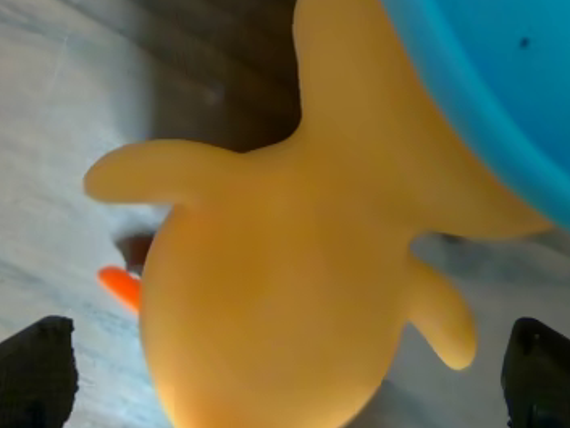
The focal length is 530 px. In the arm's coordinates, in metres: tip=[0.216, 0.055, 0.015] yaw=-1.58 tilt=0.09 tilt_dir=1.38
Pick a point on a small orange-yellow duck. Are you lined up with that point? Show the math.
Small orange-yellow duck: pixel (506, 25)
Going straight down, the gripper lands at: (276, 346)
Offset right in the picture ≈ 0.024 m
Offset up in the picture ≈ 0.061 m
Picture right, in the arm's axes = (cos(yaw), sin(yaw)) = (cos(-1.58), sin(-1.58)) = (-0.009, -1.000)
Picture up, in the arm's axes = (-sin(yaw), cos(yaw)) = (1.000, -0.009)
Move = offset right × picture right + offset up × picture up = 0.024 × (-0.009, -1.000) + 0.061 × (1.000, -0.009) = (0.061, -0.025) m
New position = tip + move = (0.216, 0.055) + (0.061, -0.025) = (0.277, 0.030) m
Distance to move = √(0.061² + (-0.025)²) = 0.066 m
Lined up (within 0.02 m)? 0.066 ≥ 0.02, so no
